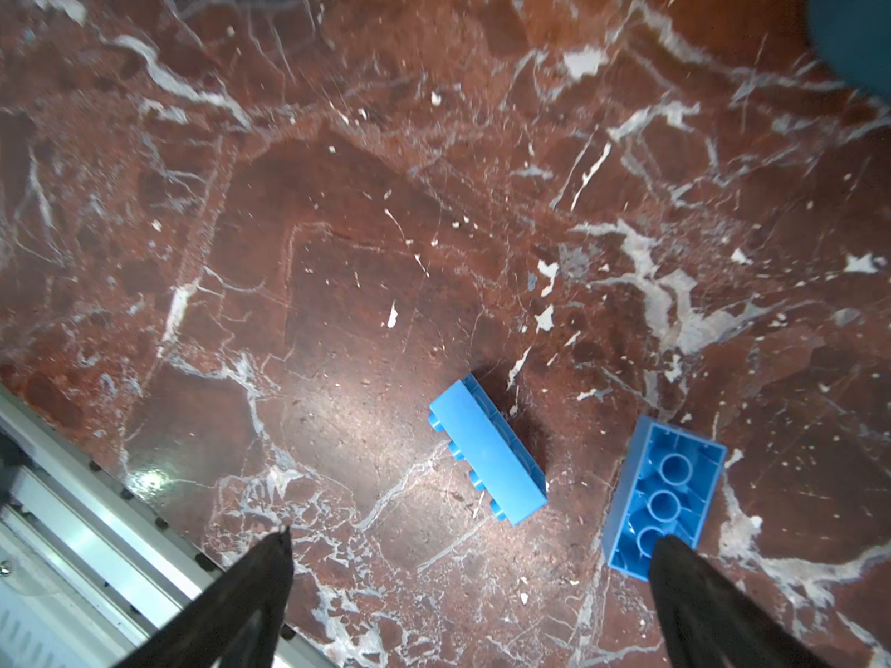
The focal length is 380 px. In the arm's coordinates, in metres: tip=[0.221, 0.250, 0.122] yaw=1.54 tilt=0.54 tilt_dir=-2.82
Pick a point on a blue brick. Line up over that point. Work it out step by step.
Blue brick: pixel (485, 443)
Spot straight below the gripper: (496, 463)
Error right in the picture ≈ -0.004 m
Error up in the picture ≈ 0.009 m
Picture right, in the arm's axes = (cos(yaw), sin(yaw)) = (cos(1.54), sin(1.54)) = (0.031, 1.000)
Picture up, in the arm's axes = (-sin(yaw), cos(yaw)) = (-1.000, 0.031)
Move = error right × picture right + error up × picture up = -0.004 × (0.031, 1.000) + 0.009 × (-1.000, 0.031) = (-0.009, -0.004) m
Goal = tip + move = (0.221, 0.250) + (-0.009, -0.004) = (0.212, 0.246) m
Length of the move = √((-0.009)² + (-0.004)²) = 0.010 m
Lined up to begin with (within 0.02 m)? 0.010 < 0.02, so yes
